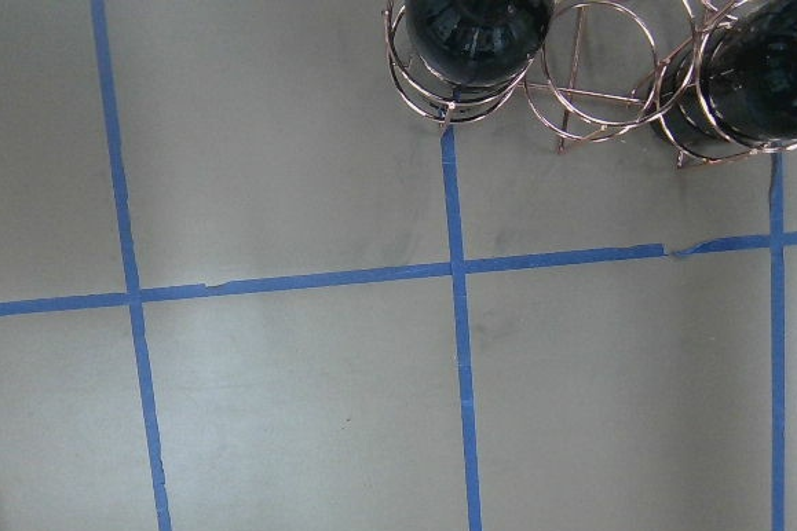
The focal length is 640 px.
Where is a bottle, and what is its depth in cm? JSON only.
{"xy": [475, 41], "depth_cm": 29.1}
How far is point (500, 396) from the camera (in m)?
0.485
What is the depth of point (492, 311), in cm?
47.7
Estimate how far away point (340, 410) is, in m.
0.487
